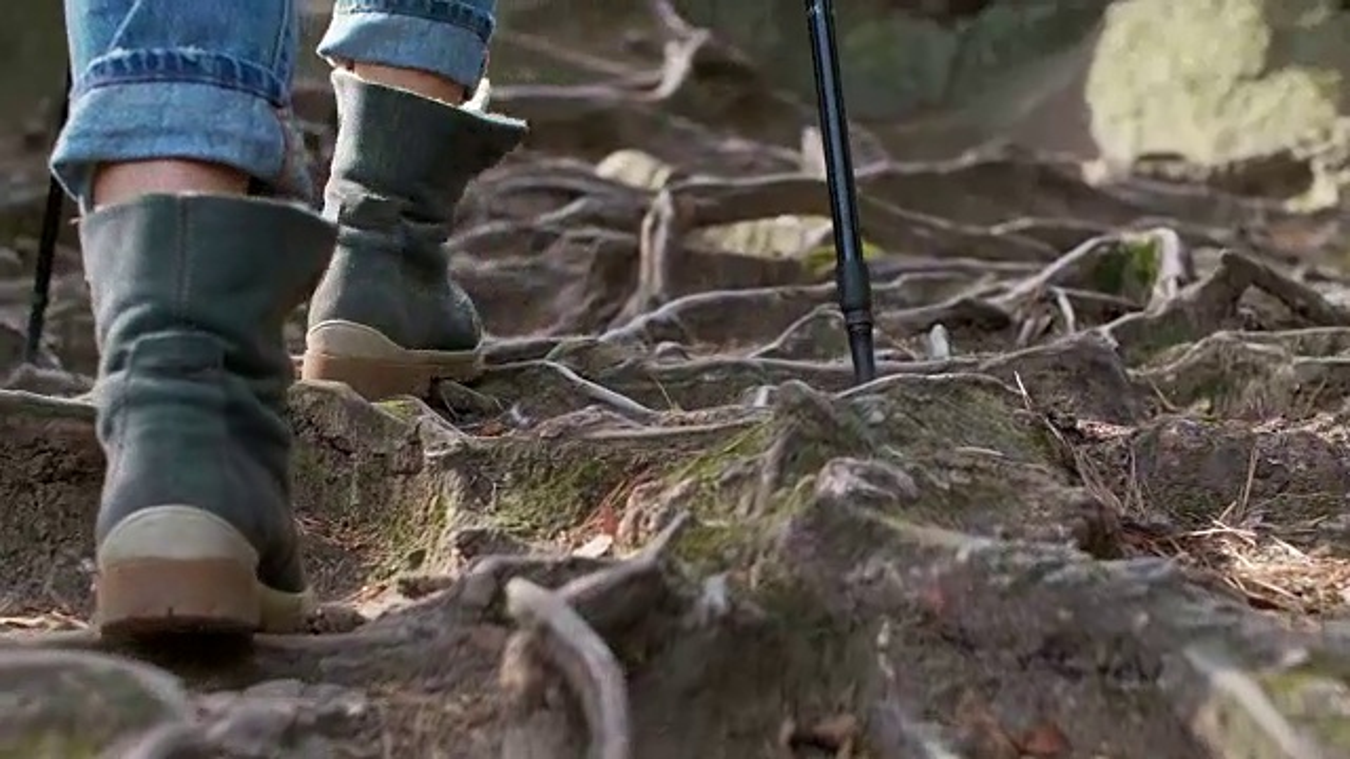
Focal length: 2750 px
**Question:** i wonder if the gray suede hiking boot near <199, 410> is wider than 0.2 m
(yes/no)
**Answer:** no

**Question:** What is the direct line distance between the gray suede hiking boot near <199, 410> and the hiking boot sole near <186, 580>?
**Answer:** 0.09 m

**Question:** Camera-to-rolled jeans cuff near <176, 127> range?
**Answer:** 1.29 m

